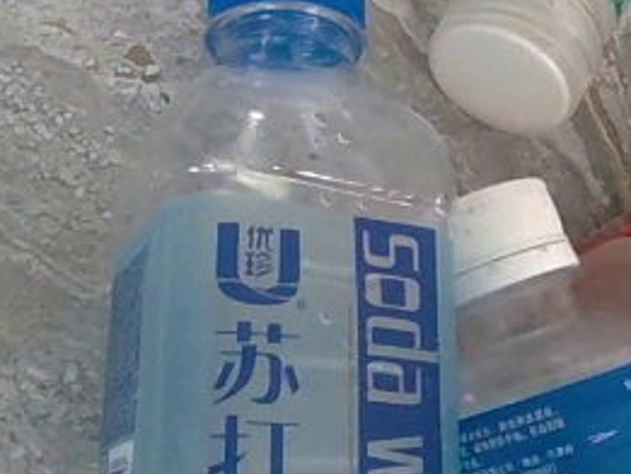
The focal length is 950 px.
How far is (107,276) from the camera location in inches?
7.88

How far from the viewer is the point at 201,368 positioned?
14.6 cm

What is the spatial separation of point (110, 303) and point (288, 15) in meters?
0.068

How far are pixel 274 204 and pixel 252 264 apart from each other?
0.011 meters

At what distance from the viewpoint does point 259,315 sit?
14.9 centimetres

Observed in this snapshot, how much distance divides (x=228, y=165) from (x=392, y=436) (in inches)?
2.01

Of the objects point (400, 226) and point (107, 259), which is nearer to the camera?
point (400, 226)

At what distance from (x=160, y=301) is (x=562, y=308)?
81 mm

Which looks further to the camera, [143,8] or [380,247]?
[143,8]

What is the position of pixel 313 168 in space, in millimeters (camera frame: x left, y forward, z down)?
(0, 160, -11)

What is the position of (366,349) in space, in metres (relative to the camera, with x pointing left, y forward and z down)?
(-0.008, 0.154, 0.018)

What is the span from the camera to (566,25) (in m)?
0.221

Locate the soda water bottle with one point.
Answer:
[279,455]

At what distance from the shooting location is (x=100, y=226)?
0.667ft

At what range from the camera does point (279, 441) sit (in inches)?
5.64

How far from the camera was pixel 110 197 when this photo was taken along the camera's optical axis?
206 mm

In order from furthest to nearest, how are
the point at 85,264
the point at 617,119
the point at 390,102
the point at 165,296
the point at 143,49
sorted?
1. the point at 617,119
2. the point at 143,49
3. the point at 85,264
4. the point at 390,102
5. the point at 165,296

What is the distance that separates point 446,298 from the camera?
0.166 m
